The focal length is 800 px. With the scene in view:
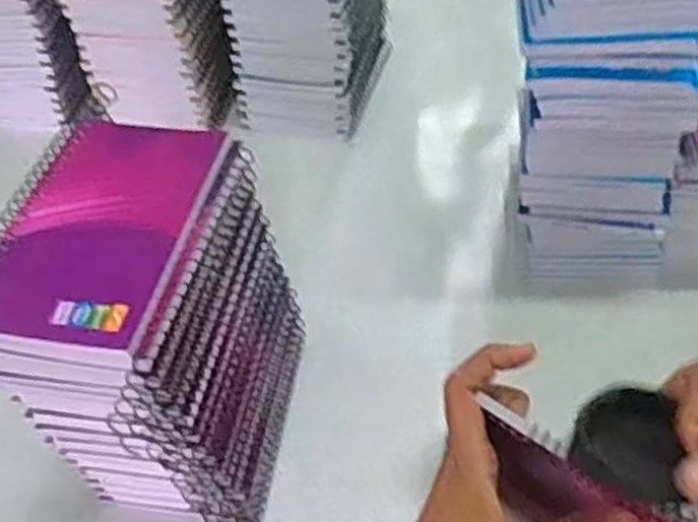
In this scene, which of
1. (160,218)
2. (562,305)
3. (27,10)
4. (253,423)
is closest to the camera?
(160,218)

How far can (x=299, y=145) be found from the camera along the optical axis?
635 mm

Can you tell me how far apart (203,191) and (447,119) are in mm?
321

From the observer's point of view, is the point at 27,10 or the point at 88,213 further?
the point at 27,10

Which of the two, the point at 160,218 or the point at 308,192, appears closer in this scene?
the point at 160,218

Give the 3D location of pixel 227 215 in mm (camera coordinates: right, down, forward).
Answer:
(-57, -21, 377)

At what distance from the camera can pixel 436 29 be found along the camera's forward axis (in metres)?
0.702

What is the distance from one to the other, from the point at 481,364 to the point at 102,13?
371 mm

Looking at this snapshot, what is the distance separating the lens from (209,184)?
1.206 ft

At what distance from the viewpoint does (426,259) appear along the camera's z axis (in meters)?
0.551

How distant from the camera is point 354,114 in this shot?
62.5 cm

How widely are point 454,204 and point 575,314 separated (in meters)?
0.122

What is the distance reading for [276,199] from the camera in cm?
59.5

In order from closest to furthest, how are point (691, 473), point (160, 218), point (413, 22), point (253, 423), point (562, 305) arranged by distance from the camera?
point (691, 473), point (160, 218), point (253, 423), point (562, 305), point (413, 22)

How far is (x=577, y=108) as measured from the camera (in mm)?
421

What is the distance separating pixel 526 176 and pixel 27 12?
369 mm

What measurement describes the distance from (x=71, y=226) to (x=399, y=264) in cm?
25.1

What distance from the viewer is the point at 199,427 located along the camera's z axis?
36.1 cm

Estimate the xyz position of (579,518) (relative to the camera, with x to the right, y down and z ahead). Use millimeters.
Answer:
(105, 117, 356)

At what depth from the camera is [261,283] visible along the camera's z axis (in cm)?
42.6

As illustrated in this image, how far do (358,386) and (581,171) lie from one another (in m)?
0.184

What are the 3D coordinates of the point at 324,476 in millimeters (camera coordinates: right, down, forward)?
(-14, 122, 448)
